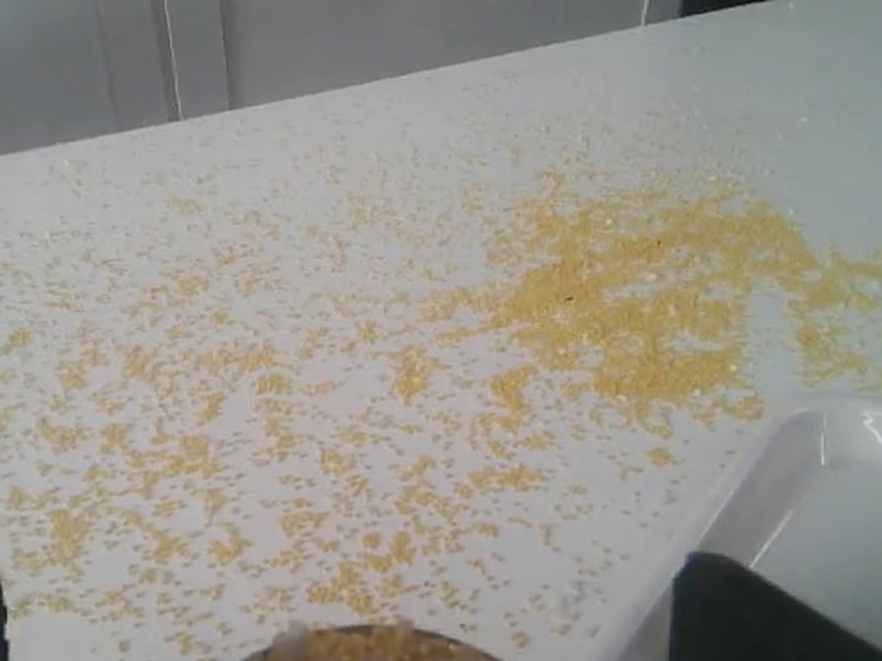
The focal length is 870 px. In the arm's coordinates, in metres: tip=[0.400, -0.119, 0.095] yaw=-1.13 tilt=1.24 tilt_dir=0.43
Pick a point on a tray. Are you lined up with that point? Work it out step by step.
Tray: at (799, 513)
Going straight down, the gripper lands at: (339, 659)
Offset right in the picture ≈ 0.131 m
Offset up in the picture ≈ 0.094 m
Picture right, in the arm's axes = (cos(yaw), sin(yaw)) = (cos(-1.13), sin(-1.13)) = (0.427, -0.904)
Picture up, in the arm's axes = (-sin(yaw), cos(yaw)) = (0.904, 0.427)
Move = offset right × picture right + offset up × picture up = 0.131 × (0.427, -0.904) + 0.094 × (0.904, 0.427) = (0.141, -0.078) m
Target = tip + move = (0.400, -0.119) + (0.141, -0.078) = (0.541, -0.197) m
Distance to move = √(0.141² + (-0.078)²) = 0.161 m
Lined up (within 0.02 m)? 0.161 ≥ 0.02, so no
